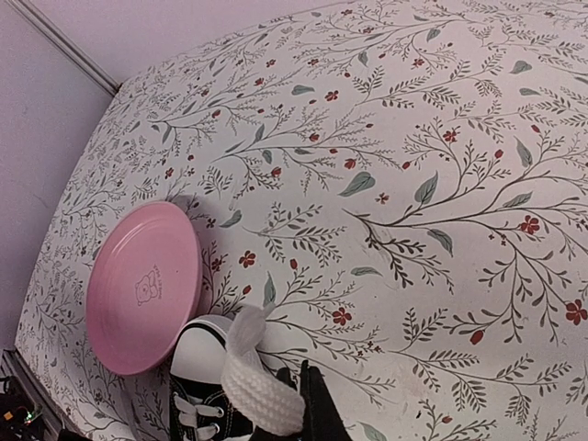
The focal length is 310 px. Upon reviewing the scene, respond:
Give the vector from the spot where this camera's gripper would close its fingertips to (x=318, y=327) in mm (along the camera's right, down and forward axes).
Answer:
(16, 31, 139)

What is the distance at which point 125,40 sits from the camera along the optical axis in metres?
0.571

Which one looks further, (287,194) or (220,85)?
(220,85)

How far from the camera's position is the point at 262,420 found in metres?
0.064

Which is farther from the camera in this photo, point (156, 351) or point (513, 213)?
point (156, 351)

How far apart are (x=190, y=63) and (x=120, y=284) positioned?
435 millimetres

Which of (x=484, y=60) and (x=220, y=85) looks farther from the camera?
(x=220, y=85)

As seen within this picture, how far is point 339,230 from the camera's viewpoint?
0.260m

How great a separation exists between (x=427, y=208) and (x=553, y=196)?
0.360 ft

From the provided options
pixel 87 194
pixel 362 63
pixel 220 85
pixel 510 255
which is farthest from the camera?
pixel 87 194

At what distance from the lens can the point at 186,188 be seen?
14.52 inches

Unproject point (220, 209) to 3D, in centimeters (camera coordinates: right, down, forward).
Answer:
(-8.0, -1.1, 32.9)

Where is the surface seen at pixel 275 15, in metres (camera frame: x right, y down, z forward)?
(-0.036, -0.363, 0.478)

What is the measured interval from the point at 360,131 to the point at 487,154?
12.3cm

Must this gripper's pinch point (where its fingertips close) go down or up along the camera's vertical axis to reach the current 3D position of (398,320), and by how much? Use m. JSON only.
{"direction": "down", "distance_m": 0.020}

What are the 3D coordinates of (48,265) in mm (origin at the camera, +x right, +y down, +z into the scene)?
(-483, 92, 476)

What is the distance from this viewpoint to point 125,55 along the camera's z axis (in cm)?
61.9

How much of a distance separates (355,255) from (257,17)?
479 millimetres

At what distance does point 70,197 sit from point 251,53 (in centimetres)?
46.7

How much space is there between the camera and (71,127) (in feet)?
2.085

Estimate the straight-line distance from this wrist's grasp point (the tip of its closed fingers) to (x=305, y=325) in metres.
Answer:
0.147

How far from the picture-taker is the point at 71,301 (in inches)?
15.37

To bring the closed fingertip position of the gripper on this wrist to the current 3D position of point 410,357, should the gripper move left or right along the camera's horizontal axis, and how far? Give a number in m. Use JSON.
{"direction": "right", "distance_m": 0.079}

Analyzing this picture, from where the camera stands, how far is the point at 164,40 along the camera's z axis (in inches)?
22.38

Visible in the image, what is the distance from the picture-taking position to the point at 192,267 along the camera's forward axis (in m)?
0.302

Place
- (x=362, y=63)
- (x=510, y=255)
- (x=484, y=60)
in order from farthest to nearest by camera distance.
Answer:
1. (x=362, y=63)
2. (x=484, y=60)
3. (x=510, y=255)

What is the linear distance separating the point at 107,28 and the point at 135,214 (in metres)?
0.522
